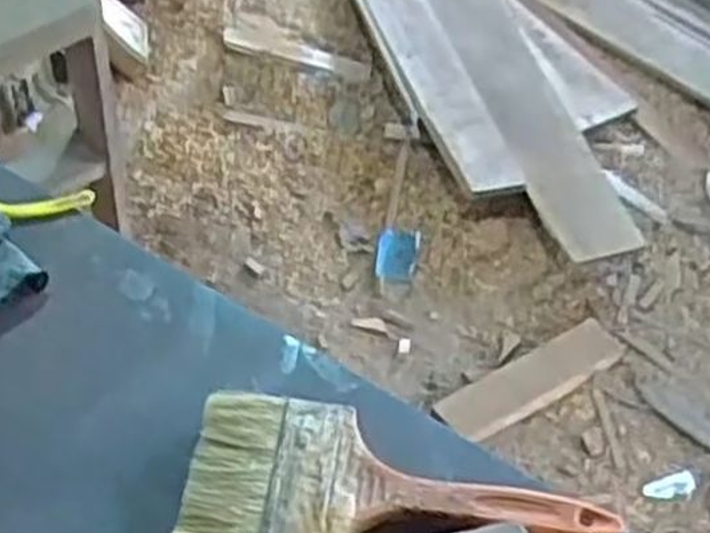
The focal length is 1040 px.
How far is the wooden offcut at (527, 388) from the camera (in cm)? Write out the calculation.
Endpoints: (449, 427), (613, 336)
True size ~ 26.9 cm
Apparent size = sqrt((613 - 449)**2 + (427 - 336)**2) = 188 px
Depth = focal length * true size / apparent size = 1040 * 26.9 / 188 = 148.8 cm
